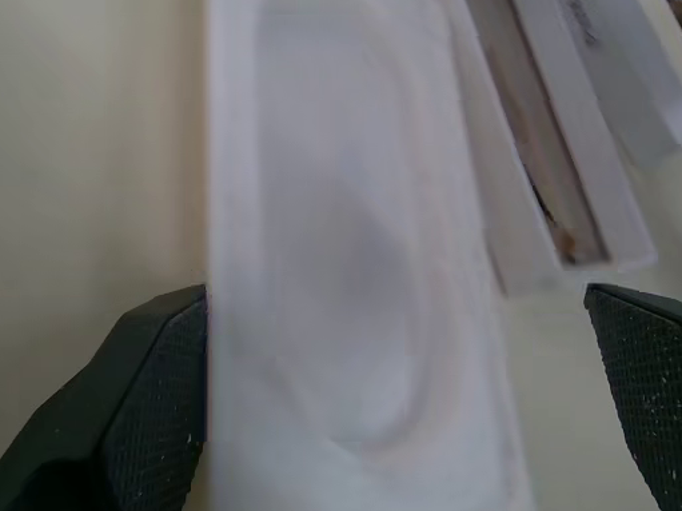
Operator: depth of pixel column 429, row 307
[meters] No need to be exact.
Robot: 0.14m
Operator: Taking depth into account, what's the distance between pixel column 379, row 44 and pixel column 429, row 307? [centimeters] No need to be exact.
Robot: 8cm
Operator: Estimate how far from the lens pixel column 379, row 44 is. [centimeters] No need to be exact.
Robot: 16cm
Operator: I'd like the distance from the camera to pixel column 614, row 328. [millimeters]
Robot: 91mm
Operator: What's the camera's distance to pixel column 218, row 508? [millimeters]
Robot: 85mm
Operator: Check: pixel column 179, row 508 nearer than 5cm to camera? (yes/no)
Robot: No
